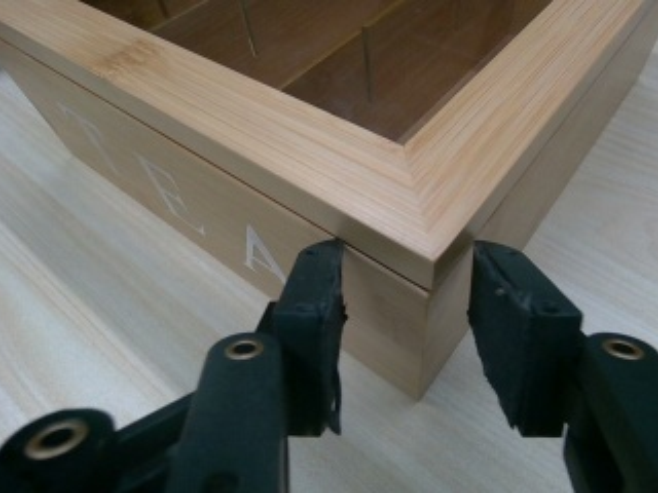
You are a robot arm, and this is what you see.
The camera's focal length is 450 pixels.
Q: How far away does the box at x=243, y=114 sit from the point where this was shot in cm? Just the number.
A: 10.4
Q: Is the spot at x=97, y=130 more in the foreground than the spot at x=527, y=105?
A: No
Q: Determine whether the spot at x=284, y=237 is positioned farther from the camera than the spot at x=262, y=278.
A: No
